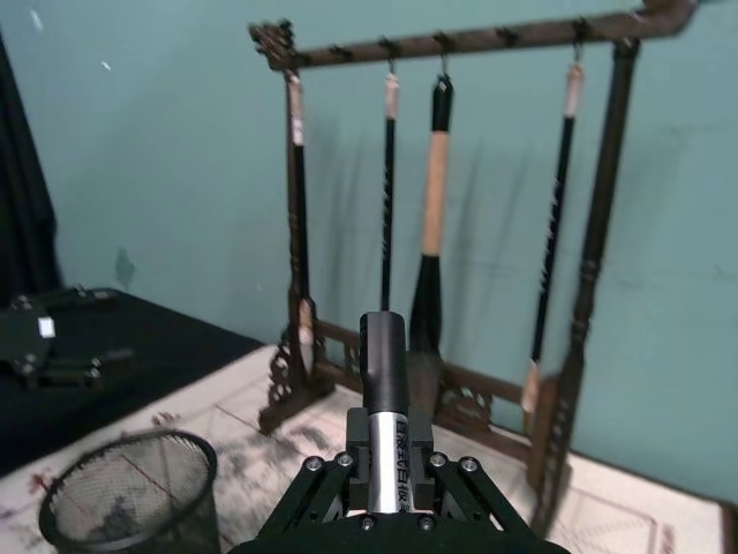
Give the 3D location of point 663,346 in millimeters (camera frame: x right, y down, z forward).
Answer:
(241, 57, 365)

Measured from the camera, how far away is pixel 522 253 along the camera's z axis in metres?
0.409

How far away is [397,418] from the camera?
15.6cm

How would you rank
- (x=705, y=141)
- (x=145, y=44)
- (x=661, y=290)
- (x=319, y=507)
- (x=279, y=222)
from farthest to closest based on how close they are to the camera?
1. (x=145, y=44)
2. (x=279, y=222)
3. (x=661, y=290)
4. (x=705, y=141)
5. (x=319, y=507)

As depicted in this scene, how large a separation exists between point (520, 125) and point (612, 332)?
193mm

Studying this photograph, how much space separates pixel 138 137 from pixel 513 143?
0.551 m

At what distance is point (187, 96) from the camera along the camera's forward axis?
23.37 inches

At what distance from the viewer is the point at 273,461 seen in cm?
40.1

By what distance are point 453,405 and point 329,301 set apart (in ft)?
0.764

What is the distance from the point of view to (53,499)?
240 mm

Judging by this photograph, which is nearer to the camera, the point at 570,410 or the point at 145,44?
the point at 570,410

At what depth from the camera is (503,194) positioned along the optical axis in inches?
15.98

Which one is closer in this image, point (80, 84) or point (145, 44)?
point (145, 44)

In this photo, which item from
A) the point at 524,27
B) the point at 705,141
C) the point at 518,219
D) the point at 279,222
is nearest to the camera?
the point at 524,27

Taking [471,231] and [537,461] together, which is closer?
[537,461]

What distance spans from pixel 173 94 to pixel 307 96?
23.2 cm

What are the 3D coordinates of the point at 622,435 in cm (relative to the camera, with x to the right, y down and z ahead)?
(22.6, 14.0, 39.8)

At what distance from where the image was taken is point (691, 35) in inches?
12.27

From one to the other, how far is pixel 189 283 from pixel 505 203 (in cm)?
49.6

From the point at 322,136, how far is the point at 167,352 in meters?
0.347

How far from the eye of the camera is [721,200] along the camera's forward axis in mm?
322

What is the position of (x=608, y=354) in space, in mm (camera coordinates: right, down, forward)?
(208, 67, 389)

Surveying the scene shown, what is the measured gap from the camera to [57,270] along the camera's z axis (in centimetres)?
91.1
